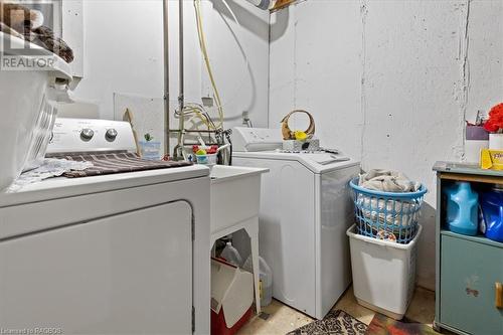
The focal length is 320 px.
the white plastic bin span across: 0.40m
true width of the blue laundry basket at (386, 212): 0.39m
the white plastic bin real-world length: 0.64m
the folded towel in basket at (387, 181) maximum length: 0.37m
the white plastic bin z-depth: 1.97m
